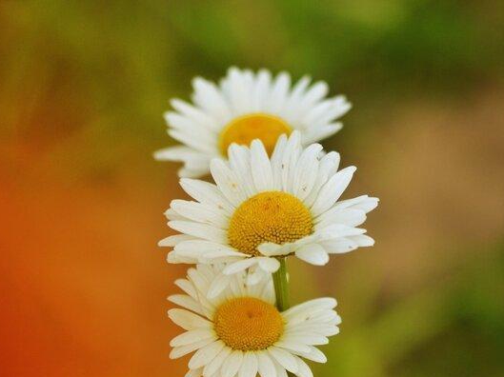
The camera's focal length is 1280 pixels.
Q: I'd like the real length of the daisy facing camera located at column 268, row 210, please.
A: about 4.8 centimeters
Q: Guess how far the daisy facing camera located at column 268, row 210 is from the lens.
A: about 27.4 centimeters
